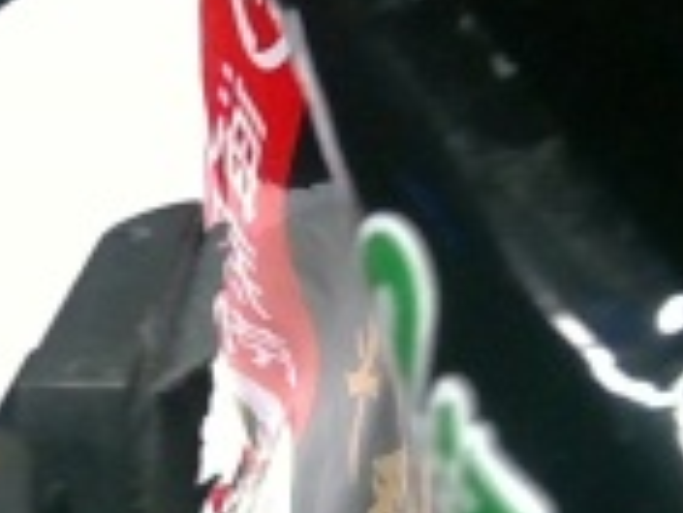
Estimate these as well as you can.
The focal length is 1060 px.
Measured from the camera, the surface at <118, 94> is 16.4 inches away.
The vector from the surface at <84, 108> to the surface at <65, 128> has a length of 0.5 inches.
Along the camera's viewing axis, the surface at <65, 128> is 16.2 inches out.
The segment joining the surface at <118, 94> and the surface at <138, 162> has a length of 1.8 inches.
The camera's distance to the surface at <84, 108> comes out to 16.4 inches.
The estimated depth of the surface at <138, 162> from the camera is 15.2 inches.
